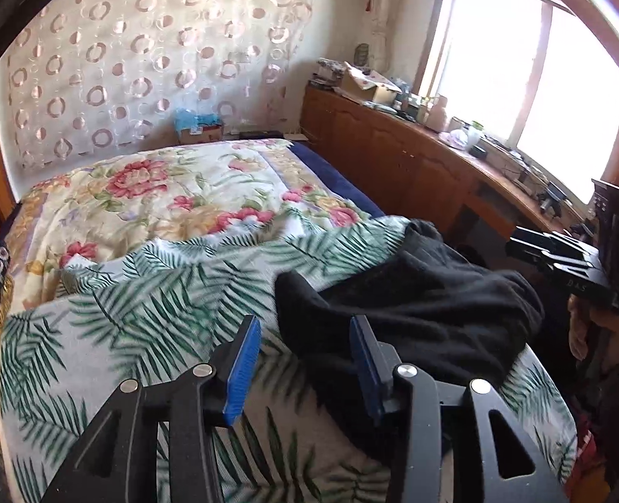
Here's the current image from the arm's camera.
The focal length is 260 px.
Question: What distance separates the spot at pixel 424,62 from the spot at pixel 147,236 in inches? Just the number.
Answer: 74.1

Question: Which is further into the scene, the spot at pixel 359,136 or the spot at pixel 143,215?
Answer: spot at pixel 359,136

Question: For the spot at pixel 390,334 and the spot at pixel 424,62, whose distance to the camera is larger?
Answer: spot at pixel 424,62

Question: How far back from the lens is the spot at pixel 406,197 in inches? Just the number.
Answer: 52.4

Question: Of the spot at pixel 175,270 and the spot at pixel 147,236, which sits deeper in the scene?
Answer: spot at pixel 147,236

